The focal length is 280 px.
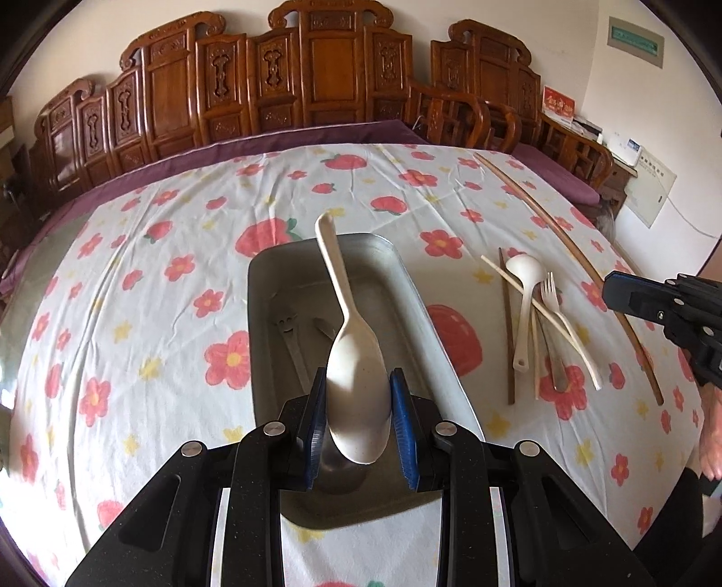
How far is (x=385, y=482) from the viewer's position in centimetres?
16.4

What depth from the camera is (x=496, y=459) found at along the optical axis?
0.219ft

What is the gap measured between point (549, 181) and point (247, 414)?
109.0cm

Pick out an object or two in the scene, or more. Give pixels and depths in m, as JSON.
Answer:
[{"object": "flowered cloth", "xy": [158, 280], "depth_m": 0.268}, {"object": "cream rice spoon", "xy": [352, 361], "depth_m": 0.112}, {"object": "white ladle", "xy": [524, 280], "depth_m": 0.266}, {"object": "white fork", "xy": [552, 300], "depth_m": 0.271}, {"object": "metal tray", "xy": [406, 289], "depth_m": 0.214}]

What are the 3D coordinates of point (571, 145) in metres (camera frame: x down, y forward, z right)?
(-0.811, 0.906, 1.061)

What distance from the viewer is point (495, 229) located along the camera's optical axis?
35.4cm

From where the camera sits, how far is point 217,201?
370mm

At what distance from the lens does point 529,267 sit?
268mm

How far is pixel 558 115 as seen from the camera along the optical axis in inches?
40.73

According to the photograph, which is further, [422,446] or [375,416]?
[375,416]

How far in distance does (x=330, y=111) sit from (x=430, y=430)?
1.23 meters

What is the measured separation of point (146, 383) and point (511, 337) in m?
0.35

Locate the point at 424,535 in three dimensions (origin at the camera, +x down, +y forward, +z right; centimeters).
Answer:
(15.6, 13.9, 4.4)

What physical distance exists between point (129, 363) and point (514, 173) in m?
0.76

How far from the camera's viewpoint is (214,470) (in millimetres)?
63

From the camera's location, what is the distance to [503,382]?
21.4 cm

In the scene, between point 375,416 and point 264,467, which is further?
point 375,416
